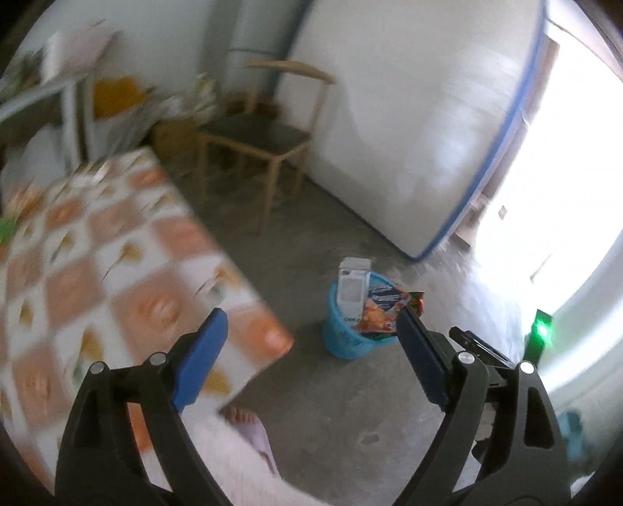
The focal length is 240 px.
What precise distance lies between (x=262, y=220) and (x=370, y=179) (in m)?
0.626

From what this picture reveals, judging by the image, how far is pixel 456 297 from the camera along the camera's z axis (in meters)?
1.087

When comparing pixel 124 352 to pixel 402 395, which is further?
pixel 402 395

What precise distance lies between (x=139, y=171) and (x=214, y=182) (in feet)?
2.941

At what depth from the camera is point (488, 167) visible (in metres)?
0.802

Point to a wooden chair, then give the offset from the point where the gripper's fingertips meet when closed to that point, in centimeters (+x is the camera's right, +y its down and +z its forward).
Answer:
[257,144], offset (-19.7, -39.9, 65.1)

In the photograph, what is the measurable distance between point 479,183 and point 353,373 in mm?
944

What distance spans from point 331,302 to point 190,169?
1.218m

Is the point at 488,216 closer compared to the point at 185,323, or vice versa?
the point at 185,323

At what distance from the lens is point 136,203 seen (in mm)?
319

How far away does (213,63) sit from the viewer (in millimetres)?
1324

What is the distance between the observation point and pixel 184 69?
4.640 ft

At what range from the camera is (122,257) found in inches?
9.51

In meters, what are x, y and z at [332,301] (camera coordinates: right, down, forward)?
(0.052, 0.143, 0.619)

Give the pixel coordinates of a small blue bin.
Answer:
(344, 339)

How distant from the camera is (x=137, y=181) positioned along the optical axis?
36.2 cm

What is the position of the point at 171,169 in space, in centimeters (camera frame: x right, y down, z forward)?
(-87.7, -48.6, 124.0)

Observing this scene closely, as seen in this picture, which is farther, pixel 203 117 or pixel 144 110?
pixel 203 117

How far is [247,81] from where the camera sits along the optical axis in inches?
55.41
